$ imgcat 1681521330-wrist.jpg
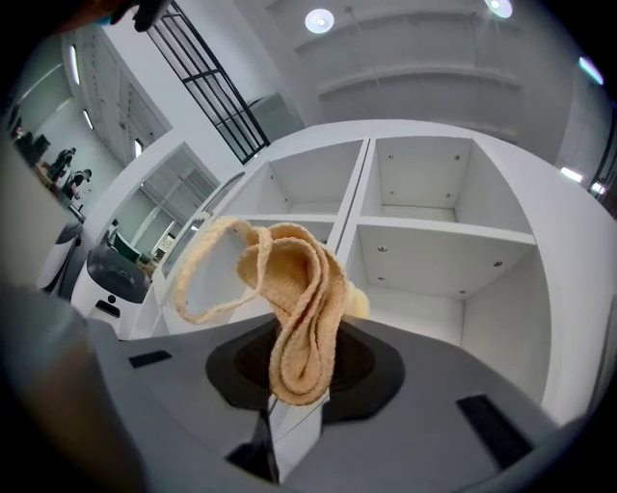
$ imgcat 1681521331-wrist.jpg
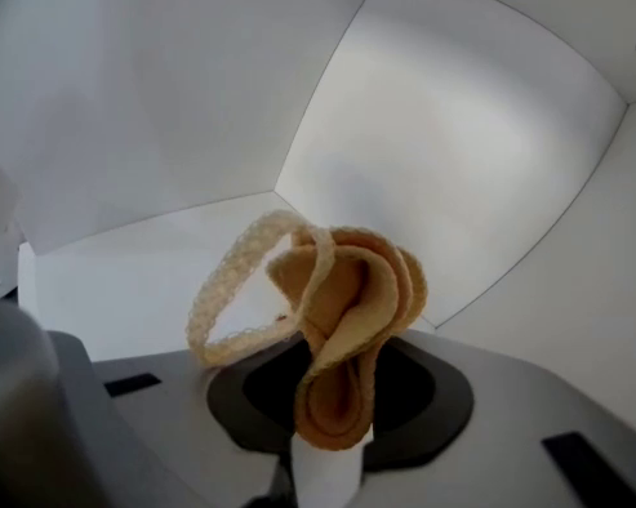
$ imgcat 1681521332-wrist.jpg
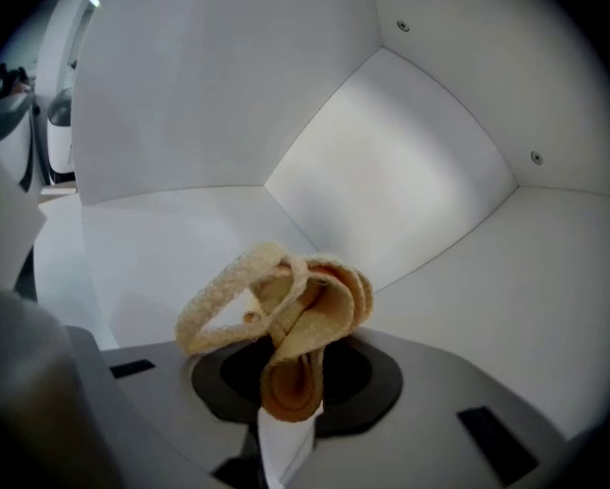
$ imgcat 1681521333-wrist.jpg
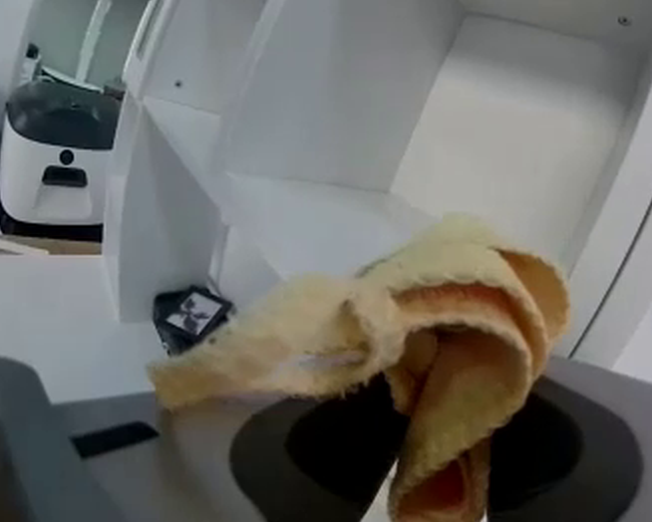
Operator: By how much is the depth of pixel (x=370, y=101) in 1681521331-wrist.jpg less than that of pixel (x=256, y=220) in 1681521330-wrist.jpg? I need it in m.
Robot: 0.172 metres.
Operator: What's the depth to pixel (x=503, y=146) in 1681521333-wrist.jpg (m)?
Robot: 0.292 metres.
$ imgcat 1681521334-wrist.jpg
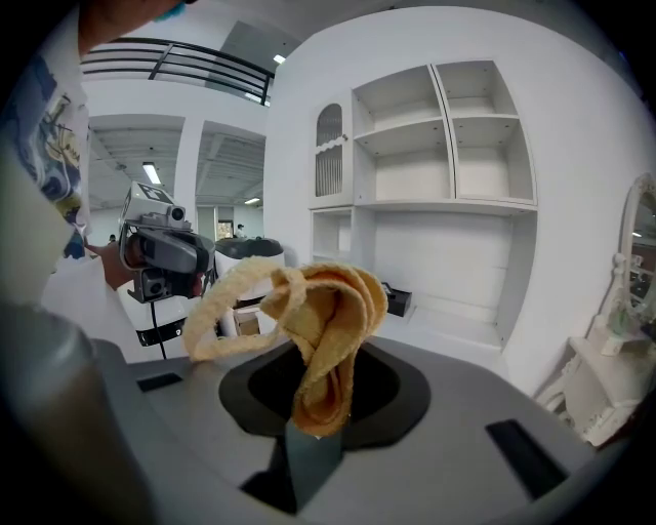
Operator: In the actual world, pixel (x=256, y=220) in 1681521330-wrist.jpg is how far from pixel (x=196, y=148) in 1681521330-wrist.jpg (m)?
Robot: 1.852 metres.
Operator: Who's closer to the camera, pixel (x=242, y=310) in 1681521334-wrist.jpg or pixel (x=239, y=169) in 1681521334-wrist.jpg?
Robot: Pixel (x=242, y=310) in 1681521334-wrist.jpg.
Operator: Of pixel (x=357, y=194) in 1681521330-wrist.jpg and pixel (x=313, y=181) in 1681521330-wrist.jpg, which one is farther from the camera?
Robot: Pixel (x=313, y=181) in 1681521330-wrist.jpg.
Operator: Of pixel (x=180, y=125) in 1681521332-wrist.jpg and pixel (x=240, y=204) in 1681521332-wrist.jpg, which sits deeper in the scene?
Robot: Pixel (x=240, y=204) in 1681521332-wrist.jpg.
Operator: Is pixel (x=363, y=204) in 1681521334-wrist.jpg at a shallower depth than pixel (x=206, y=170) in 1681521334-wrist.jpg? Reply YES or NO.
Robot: YES.
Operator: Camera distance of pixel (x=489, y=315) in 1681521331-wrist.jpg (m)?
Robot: 0.118 metres.
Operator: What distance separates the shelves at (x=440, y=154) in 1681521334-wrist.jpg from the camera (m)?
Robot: 0.556 metres.
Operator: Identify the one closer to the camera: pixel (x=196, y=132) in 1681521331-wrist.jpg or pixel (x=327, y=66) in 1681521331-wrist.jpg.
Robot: Pixel (x=196, y=132) in 1681521331-wrist.jpg.
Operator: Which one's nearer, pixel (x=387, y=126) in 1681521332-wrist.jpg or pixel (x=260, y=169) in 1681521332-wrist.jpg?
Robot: Pixel (x=387, y=126) in 1681521332-wrist.jpg.
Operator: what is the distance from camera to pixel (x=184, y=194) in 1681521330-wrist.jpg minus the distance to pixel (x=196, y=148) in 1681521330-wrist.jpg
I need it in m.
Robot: 1.286 metres.
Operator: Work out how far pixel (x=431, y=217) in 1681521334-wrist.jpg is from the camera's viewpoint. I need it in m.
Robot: 0.661 metres.
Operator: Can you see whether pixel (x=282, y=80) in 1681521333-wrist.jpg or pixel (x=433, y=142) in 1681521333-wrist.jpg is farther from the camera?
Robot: Pixel (x=433, y=142) in 1681521333-wrist.jpg.
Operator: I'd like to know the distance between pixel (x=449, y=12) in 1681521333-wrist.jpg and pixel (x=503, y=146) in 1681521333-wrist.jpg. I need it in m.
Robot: 0.195 metres.
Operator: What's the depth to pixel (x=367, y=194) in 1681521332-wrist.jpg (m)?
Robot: 0.189 metres.
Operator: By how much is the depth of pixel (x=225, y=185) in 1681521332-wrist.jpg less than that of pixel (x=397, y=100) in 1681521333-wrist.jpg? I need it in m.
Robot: 0.143 metres.
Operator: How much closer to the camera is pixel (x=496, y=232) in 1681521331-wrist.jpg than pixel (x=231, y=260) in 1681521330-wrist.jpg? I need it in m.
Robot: 0.353 metres.
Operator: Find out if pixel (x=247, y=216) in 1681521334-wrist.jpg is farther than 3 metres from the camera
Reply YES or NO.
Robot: YES.
